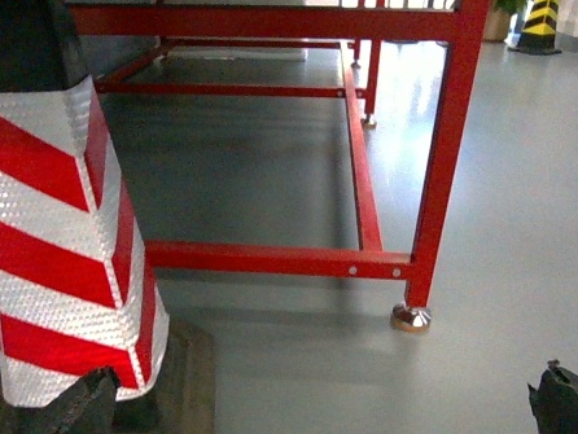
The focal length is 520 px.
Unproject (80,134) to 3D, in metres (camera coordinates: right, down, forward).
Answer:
(-0.238, -0.094, 0.596)

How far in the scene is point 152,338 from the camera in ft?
2.481

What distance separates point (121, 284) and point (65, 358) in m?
0.127

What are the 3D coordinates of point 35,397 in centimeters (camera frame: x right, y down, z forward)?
(-34.4, 24.4, 67.3)

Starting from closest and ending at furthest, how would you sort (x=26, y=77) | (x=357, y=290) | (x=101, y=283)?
(x=26, y=77) < (x=101, y=283) < (x=357, y=290)

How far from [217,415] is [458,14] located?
700 mm

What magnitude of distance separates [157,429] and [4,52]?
1.738 feet

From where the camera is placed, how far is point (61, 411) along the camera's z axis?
8.3 cm

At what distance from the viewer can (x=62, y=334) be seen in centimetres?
65.4

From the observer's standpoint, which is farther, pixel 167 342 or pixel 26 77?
pixel 167 342

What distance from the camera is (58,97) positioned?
1.867 ft

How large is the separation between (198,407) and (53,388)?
0.220 meters

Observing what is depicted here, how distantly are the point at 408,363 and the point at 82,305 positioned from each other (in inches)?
22.91

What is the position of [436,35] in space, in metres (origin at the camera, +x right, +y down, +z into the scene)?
(0.210, -0.259, 0.777)

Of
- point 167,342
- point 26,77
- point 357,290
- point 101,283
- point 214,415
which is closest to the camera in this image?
point 26,77

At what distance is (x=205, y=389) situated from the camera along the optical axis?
0.822 m

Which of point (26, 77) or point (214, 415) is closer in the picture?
point (26, 77)

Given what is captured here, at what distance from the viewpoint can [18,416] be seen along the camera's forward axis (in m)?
0.690

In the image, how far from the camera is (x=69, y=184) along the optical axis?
59.6 centimetres

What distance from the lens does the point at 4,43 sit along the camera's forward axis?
21.48 inches

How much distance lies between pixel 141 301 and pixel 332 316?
445 millimetres

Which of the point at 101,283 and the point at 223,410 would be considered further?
the point at 223,410

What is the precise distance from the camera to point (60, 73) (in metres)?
0.566
